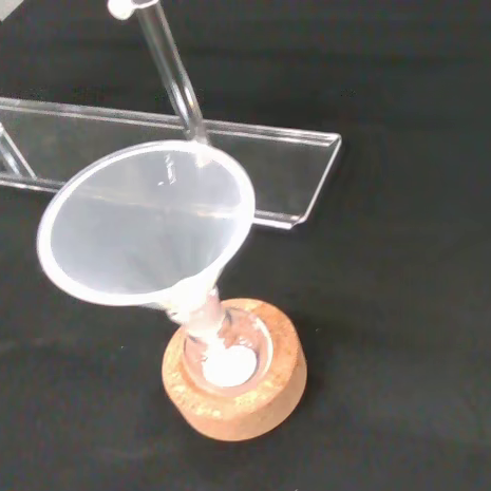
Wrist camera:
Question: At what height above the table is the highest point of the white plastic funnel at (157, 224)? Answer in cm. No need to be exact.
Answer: 15 cm

